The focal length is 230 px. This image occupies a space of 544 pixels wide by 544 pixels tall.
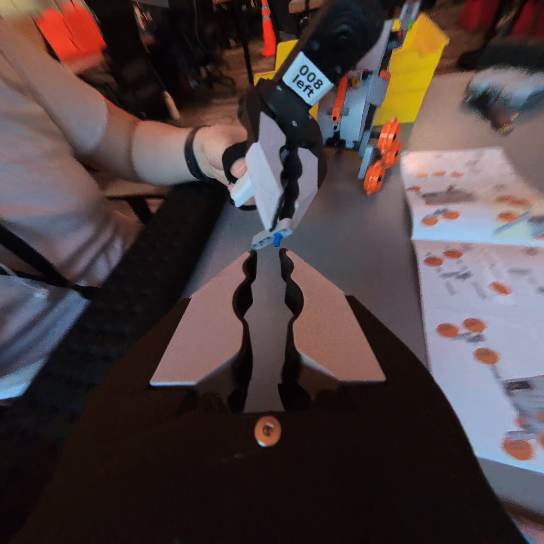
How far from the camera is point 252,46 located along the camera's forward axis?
4.172m

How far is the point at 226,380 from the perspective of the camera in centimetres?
6.9

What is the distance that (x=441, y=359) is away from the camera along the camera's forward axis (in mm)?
177

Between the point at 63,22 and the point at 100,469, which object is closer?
the point at 100,469

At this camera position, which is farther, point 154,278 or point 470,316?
point 154,278

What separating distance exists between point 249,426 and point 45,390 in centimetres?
23.9

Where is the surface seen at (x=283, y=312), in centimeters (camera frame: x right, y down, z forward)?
(1.2, 3.9, 22.4)

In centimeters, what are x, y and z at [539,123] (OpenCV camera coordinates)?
(39.5, -21.8, 33.7)

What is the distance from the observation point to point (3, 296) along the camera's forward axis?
225 mm

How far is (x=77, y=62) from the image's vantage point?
6.615 ft

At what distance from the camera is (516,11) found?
2.342 meters

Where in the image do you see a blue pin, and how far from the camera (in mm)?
(276, 239), 148 mm

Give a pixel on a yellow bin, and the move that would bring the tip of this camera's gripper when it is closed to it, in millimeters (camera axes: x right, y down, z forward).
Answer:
(412, 73), offset (212, -285, 190)

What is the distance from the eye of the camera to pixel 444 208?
0.250 metres

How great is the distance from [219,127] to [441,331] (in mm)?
291

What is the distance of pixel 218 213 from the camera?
331mm

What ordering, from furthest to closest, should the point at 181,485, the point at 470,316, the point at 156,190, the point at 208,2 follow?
the point at 208,2 → the point at 156,190 → the point at 470,316 → the point at 181,485

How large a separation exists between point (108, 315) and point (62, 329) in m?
0.111

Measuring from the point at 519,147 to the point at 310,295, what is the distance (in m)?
0.427
